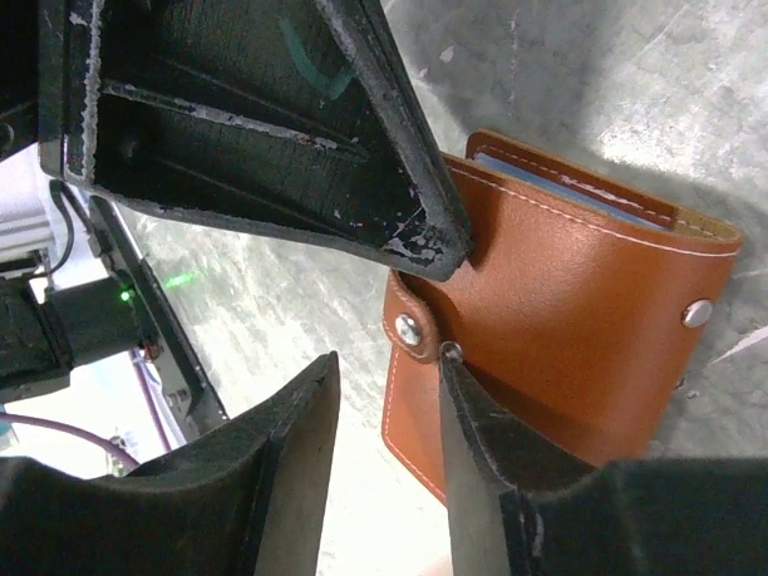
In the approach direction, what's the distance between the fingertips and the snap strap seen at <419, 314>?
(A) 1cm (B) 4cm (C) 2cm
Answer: A
